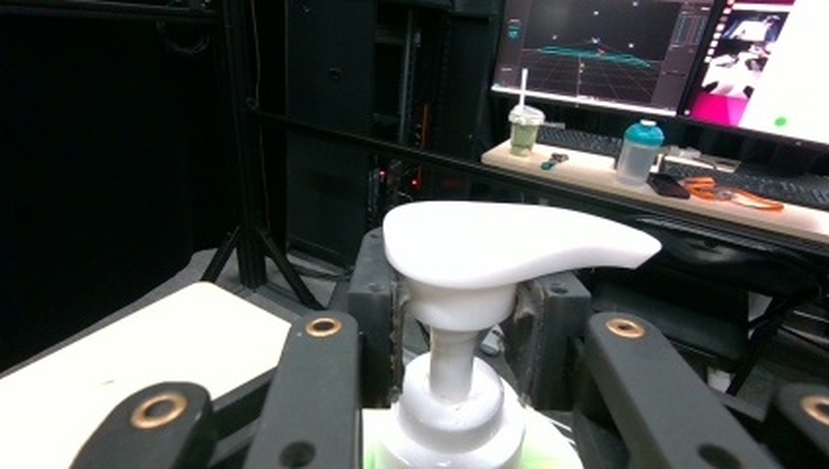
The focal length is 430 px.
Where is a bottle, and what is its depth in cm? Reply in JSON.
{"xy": [644, 133], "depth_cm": 103.0}
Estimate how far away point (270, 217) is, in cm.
174.7
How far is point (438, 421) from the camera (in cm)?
9.9
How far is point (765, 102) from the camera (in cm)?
116.8
